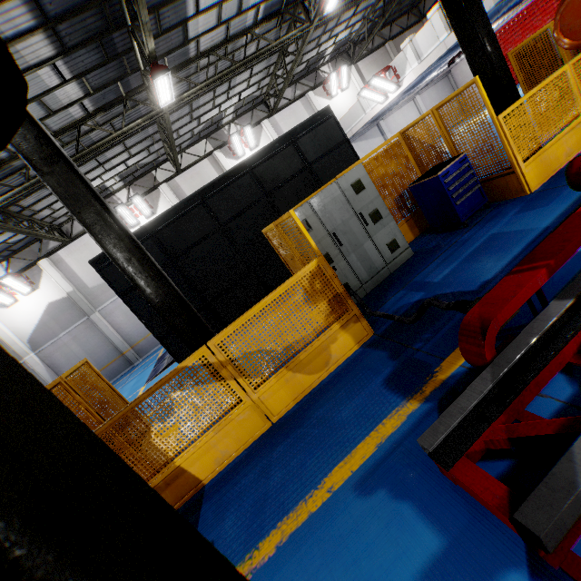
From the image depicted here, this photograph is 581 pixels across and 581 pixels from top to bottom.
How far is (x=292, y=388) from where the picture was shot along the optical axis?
4184 mm

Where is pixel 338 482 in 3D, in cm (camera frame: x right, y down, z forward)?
(44, 179, 271)

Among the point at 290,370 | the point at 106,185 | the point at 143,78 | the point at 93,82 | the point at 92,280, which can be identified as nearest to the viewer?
the point at 290,370

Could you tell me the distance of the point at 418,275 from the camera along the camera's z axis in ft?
17.2

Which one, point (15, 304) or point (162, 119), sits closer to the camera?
point (162, 119)

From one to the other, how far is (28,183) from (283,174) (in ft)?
29.3

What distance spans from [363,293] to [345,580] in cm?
448

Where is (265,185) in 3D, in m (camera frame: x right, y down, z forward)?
(-0.90, -3.77, 10.45)

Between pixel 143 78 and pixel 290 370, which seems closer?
pixel 290 370

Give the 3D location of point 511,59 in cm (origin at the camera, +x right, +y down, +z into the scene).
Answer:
(569, -595, 748)

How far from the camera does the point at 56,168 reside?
3.98 m

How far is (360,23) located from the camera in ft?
61.8

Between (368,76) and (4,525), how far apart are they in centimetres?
2776

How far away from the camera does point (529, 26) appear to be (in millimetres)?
18547

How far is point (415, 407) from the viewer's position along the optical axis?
289 cm

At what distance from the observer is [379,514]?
2.26 m

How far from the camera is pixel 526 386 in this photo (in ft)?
6.95

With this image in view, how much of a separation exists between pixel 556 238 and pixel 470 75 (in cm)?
2833

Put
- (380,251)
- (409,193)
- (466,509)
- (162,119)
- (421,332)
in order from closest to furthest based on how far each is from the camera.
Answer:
(466,509) < (421,332) < (380,251) < (409,193) < (162,119)

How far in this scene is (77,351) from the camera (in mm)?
17500

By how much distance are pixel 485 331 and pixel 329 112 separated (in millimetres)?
11047

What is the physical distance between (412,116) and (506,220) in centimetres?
2298

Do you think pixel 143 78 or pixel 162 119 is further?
pixel 162 119
